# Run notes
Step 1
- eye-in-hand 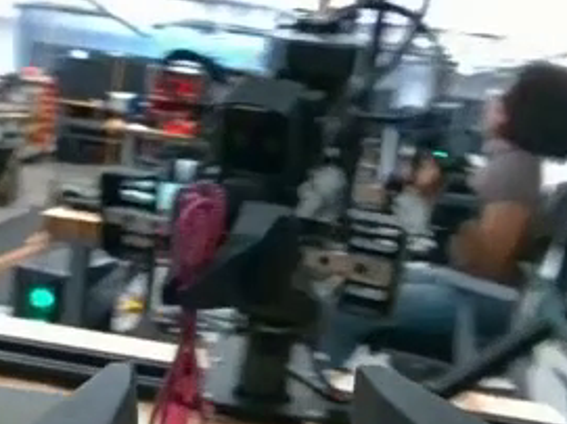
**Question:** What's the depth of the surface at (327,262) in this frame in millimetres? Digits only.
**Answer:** 376

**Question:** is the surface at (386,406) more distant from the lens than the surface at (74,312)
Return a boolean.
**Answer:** false

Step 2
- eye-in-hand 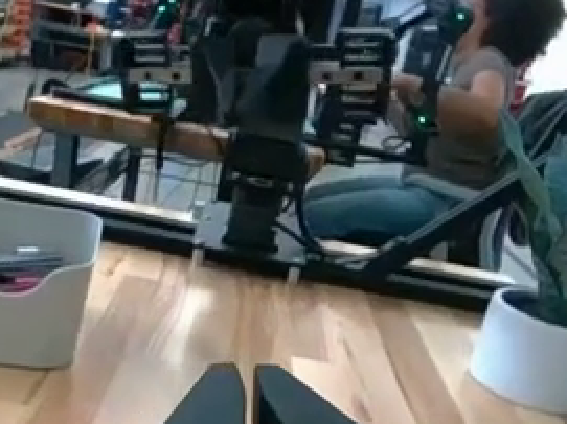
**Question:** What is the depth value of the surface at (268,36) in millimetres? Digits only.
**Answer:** 573

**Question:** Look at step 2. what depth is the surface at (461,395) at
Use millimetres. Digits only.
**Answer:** 566

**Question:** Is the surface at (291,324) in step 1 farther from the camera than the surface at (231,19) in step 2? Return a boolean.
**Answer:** true

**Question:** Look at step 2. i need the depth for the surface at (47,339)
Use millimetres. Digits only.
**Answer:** 442

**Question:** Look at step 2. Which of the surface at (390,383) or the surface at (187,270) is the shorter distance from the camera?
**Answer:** surface at (390,383)

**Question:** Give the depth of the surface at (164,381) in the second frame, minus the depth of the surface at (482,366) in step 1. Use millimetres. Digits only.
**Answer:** -203

